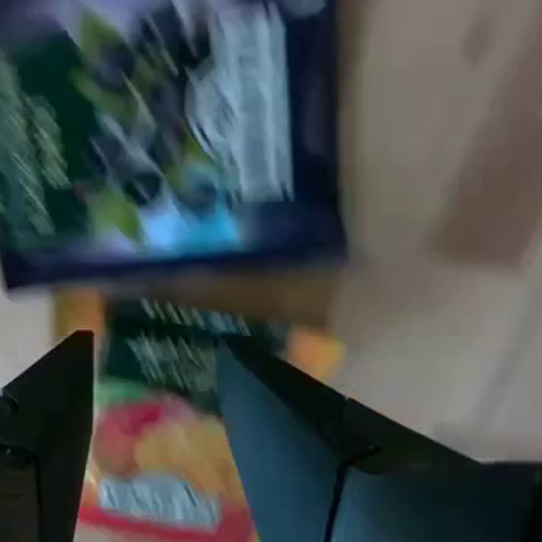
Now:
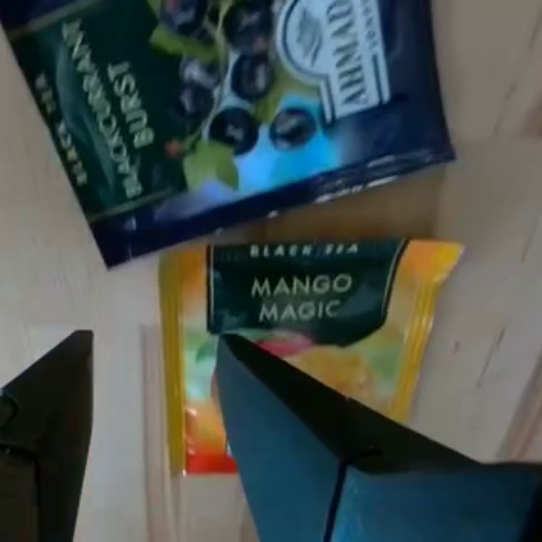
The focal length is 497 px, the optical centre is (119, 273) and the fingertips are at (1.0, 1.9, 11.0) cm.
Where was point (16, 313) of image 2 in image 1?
out of view
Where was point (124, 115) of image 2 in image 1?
[43, 154]
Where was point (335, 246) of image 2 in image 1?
[224, 320]
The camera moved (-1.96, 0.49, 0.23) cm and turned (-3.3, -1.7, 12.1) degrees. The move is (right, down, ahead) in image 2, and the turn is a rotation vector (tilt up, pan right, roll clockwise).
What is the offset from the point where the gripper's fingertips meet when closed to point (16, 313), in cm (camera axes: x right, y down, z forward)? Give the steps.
Same point in image 1: out of view, so can't triangulate
Depth by eye ≈ 13.2 cm
Right of the camera = (x - centre x) * depth / focal length = (16 - 119) * 13.2 / 497 = -2.7 cm
Down from the camera = (y - centre y) * depth / focal length = (313 - 273) * 13.2 / 497 = 1.1 cm
From the fingertips = (right, down, depth) - fingertips = (-2.7, 1.1, 13.2) - (1.0, 1.9, 11.0) = (-3.7, -0.8, 2.2) cm
If I closed now, would that point be between the fingertips? no
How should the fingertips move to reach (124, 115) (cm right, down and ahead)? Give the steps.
Same point in image 1: (43, 154)
Lens distortion: small
With the camera's turn undone = (43, 154) rotated by (3.3, 1.7, -12.1) degrees = (30, 141)
Shift in x = 30 - 124 = -94 px
Pixels from centre = 30 - 119 = -89 px
Depth = (focal length * move right - pixels from centre * move ahead) / shift = (497 * (-1.96) - (-89) * 0.23) / (-94) = (-974.12 - (-20.47)) / (-94) = -953.65 / (-94) = 10.1 cm
Right of the camera = (x - centre x) * depth / focal length = (124 - 119) * 10.1 / 497 = 0.1 cm
Down from the camera = (y - centre y) * depth / focal length = (115 - 273) * 10.1 / 497 = -3.2 cm
From the fingertips = (right, down, depth) - fingertips = (0.1, -3.2, 10.1) - (1.0, 1.9, 11.0) = (-0.9, -5.1, -0.9) cm
If I closed now, would that point be between the fingertips? no
